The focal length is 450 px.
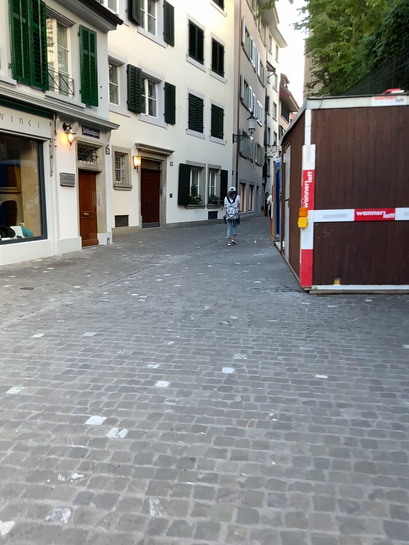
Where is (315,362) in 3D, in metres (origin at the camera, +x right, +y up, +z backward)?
(0.85, -0.72, -3.44)

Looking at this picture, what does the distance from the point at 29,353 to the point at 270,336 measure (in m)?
2.08

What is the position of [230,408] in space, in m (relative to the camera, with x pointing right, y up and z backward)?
(0.16, -0.86, -2.73)

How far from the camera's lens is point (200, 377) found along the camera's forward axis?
10.6ft

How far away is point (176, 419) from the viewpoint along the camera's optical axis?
2615 millimetres

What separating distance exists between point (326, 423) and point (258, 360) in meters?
1.05

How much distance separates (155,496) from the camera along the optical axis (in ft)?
6.34

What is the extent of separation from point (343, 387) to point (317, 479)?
104 cm

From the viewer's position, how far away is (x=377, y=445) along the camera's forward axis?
2295 millimetres

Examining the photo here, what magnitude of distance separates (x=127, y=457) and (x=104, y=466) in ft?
0.40

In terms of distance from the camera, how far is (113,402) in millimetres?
2854

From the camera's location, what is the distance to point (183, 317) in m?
4.82

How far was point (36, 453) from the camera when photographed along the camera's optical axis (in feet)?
7.50

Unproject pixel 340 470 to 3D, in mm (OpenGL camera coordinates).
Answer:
(633, -941, -2090)

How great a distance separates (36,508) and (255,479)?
0.94 meters

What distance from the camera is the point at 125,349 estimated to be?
3.86 m

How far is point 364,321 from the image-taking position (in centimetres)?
450
